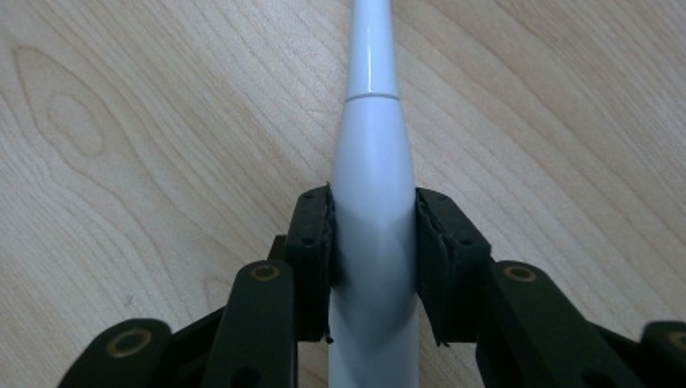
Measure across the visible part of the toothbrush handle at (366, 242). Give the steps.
Real span ≈ 1.9 cm
Edge pixels: (337, 242), (413, 242)
Apparent span = 413 - 337 = 76 px
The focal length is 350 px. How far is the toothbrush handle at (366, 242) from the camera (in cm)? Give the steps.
Depth = focal length · real span / apparent span = 350 · 1.9 / 76 = 8.8 cm
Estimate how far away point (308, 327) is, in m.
0.08
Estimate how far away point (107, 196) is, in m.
0.11
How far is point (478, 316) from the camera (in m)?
0.07
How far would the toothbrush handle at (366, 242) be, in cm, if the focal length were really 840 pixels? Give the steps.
Depth = focal length · real span / apparent span = 840 · 1.9 / 76 = 21.0 cm
